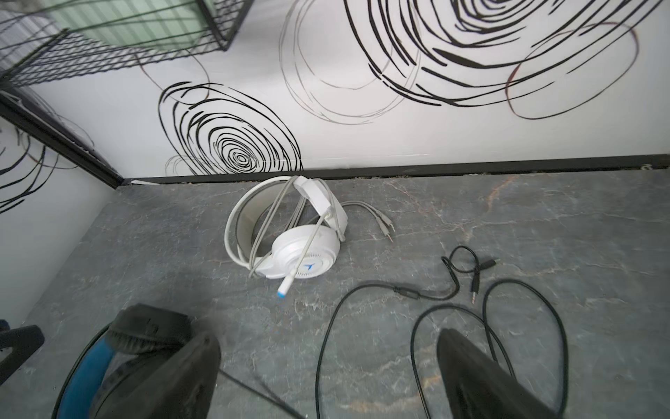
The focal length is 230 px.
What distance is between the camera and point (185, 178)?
0.615 m

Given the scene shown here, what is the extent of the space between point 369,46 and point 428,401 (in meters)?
0.415

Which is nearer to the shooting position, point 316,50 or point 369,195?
point 316,50

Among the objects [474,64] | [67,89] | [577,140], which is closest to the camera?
[474,64]

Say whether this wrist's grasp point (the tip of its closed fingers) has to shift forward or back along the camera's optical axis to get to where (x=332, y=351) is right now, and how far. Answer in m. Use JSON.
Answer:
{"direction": "forward", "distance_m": 0.220}

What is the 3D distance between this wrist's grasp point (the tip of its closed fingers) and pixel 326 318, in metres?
0.262

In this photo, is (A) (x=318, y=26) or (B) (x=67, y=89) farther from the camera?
(B) (x=67, y=89)

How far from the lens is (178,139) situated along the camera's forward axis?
53.4 cm

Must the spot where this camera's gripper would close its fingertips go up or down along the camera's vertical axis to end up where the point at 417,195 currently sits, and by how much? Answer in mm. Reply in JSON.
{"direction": "up", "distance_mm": 71}

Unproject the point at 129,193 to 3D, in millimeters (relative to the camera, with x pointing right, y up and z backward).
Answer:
(-518, 36, -611)

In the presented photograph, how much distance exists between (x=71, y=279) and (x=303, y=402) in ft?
1.870

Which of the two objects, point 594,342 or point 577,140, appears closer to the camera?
point 594,342

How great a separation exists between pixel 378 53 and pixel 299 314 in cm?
36.3

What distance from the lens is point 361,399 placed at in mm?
282

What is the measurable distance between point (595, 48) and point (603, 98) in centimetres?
7.6

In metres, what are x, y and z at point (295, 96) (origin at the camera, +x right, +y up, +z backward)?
(-0.054, 0.176, -0.395)

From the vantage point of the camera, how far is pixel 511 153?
1.298 ft

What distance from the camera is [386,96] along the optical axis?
362mm

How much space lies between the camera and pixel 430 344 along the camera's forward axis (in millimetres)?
292

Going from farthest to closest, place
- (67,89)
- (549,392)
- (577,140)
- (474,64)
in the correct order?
(67,89)
(577,140)
(474,64)
(549,392)

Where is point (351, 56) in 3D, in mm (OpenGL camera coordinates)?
(34, 198, -325)

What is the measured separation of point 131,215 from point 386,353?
62.8 cm

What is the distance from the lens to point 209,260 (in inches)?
17.34

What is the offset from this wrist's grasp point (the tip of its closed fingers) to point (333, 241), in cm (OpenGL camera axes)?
(0.9, 0.8, -22.7)

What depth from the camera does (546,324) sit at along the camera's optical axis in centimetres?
27.4

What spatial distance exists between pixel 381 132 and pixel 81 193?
77.5 centimetres

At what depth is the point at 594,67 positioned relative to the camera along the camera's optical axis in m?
0.284
